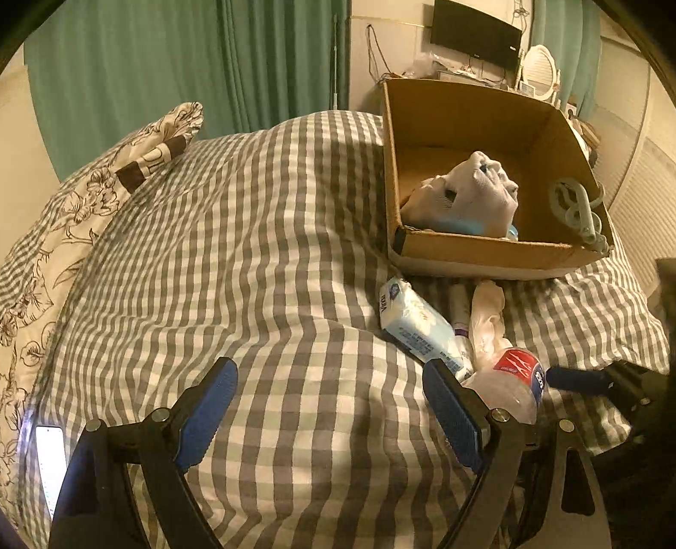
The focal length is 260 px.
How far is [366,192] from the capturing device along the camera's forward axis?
26.1cm

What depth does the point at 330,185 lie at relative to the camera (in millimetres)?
254

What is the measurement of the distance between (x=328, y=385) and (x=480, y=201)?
15.6 cm

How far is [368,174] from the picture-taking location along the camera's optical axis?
0.881 ft

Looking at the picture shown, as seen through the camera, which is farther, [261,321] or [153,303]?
[153,303]

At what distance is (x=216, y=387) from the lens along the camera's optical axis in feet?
0.28

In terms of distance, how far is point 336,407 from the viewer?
12.2 centimetres

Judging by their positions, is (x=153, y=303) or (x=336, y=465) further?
(x=153, y=303)

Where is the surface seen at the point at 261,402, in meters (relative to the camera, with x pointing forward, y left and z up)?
(0.127, 0.041, -0.069)

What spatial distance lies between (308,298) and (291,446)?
0.345 feet

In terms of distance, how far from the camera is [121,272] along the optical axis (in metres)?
0.26

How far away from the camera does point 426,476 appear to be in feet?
0.33

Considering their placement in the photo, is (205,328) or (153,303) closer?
(205,328)

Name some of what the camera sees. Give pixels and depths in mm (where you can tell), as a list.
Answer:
- lit phone (50, 468)
- small tube (460, 305): 211 mm
- floral pillow (96, 189)

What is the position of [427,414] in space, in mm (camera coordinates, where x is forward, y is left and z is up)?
(141, -57, -86)

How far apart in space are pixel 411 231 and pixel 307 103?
202.6 centimetres

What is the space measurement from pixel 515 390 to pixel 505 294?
0.15 metres

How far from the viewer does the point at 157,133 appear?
30.5 centimetres
